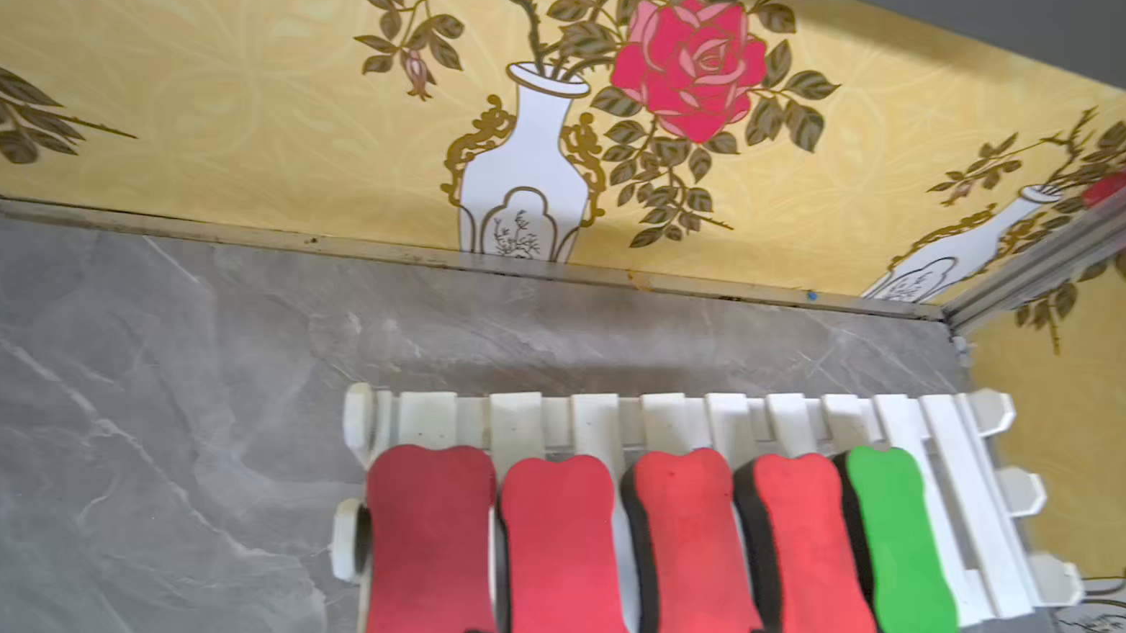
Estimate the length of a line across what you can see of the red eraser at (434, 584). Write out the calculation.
Actual size: about 3.3 cm
Edges: (371, 580), (489, 589)
Apparent size = sqrt((489 - 371)^2 + (589 - 580)^2) = 118 px
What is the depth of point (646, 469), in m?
0.173
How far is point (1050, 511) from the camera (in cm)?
63.1
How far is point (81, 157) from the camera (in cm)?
40.9
